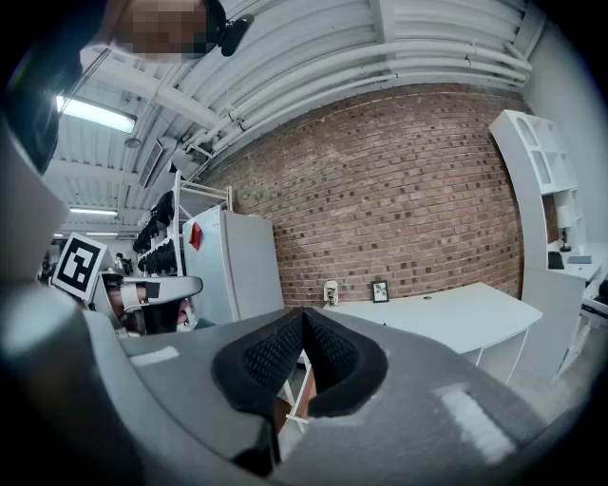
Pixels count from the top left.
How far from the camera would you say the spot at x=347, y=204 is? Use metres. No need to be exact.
roughly 1.01m
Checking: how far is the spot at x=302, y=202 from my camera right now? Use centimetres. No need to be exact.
roughly 115cm
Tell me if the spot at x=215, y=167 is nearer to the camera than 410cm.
yes
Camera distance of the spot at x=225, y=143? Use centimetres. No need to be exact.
roughly 127cm
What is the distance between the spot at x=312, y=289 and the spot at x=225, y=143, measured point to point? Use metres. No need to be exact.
roughly 1.69m
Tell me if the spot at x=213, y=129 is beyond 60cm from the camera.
yes
